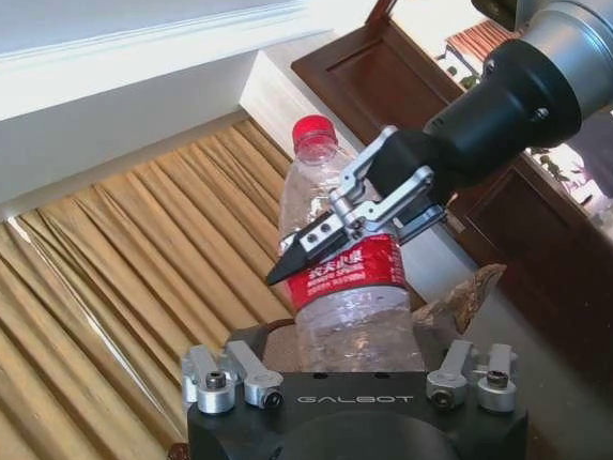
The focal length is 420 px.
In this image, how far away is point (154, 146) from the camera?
259.7 centimetres

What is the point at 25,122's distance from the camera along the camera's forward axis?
5.353 feet

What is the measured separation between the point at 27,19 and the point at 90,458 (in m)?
1.78

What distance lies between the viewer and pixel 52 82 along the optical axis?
5.591ft

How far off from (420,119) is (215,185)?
1372mm

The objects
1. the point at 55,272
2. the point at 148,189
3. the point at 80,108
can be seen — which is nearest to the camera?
the point at 80,108

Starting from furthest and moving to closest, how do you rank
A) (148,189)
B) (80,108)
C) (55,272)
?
(148,189) > (55,272) > (80,108)

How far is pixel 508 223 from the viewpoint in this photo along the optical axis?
2175mm

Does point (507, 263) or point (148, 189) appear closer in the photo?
point (507, 263)

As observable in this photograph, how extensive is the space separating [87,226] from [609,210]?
3.38 metres

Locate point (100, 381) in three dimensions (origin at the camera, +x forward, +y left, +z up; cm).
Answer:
(195.2, 95.3, -70.0)

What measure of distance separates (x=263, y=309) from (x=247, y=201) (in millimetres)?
765

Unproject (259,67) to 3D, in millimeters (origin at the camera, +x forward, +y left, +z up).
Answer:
(2438, 269, 929)

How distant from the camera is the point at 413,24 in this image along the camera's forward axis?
252.8 cm

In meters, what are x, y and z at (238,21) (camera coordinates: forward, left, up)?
(2.405, 0.386, 1.175)

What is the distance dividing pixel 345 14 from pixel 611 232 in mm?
2136

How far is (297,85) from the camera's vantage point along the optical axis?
7.662 feet

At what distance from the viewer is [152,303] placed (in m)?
2.27

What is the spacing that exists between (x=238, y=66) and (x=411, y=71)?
1.00 m

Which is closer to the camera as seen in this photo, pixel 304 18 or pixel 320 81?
pixel 320 81

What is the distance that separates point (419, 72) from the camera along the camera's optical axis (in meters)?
2.46

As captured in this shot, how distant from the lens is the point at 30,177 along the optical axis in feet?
6.27
